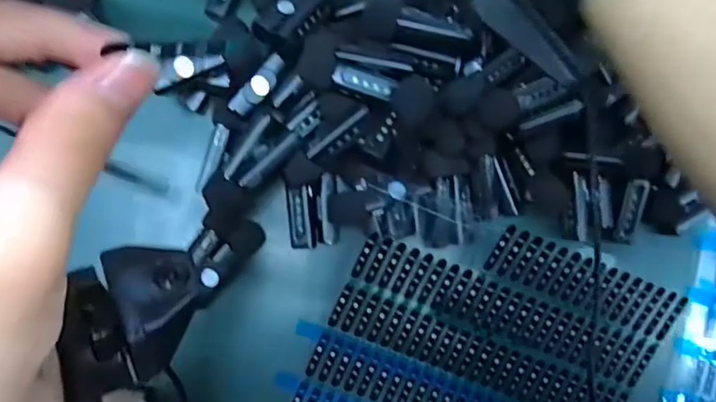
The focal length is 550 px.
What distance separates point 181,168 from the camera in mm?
381

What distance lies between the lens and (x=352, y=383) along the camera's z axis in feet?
1.132

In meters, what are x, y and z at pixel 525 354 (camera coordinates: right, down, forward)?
(0.107, 0.099, 0.346)

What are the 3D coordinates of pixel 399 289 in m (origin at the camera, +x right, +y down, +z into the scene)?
(0.026, 0.054, 0.331)

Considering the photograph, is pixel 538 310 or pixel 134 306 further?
pixel 538 310

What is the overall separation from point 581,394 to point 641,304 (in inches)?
2.78

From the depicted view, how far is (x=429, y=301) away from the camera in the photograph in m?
0.335

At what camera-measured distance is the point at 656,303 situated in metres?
0.340

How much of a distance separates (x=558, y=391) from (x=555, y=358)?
0.079 ft

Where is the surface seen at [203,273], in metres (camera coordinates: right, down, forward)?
(-0.095, 0.045, 0.334)

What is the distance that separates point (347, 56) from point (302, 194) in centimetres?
8.8

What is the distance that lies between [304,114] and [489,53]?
11.7 centimetres

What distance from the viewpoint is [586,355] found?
1.141 ft

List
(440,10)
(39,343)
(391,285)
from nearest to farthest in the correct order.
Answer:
(39,343)
(391,285)
(440,10)

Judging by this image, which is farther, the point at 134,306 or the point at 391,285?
the point at 391,285

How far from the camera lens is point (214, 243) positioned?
33.5cm

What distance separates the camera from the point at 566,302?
0.338 m

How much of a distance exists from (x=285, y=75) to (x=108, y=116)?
0.223m

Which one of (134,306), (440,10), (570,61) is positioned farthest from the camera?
(440,10)

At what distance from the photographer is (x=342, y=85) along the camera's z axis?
1.023ft

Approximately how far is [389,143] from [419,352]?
0.134 metres

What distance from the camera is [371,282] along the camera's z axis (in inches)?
12.98
